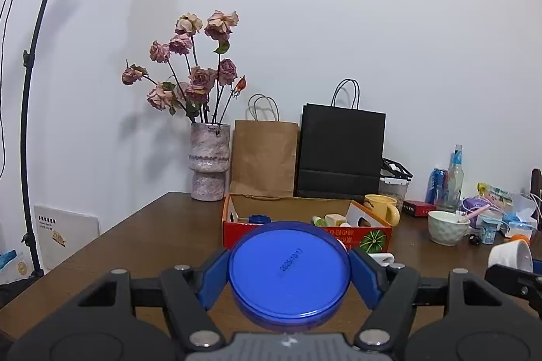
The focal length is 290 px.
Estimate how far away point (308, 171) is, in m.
0.871
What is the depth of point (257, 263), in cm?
14.2
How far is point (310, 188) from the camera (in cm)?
87.8
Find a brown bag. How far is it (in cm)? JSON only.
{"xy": [263, 146], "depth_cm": 90.5}
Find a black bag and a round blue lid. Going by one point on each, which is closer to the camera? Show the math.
Black bag: at (341, 145), depth ~ 86.1 cm
Round blue lid: at (288, 269), depth ~ 14.0 cm
Compare the depths: 14.0 < 86.1
Closer to the camera: round blue lid
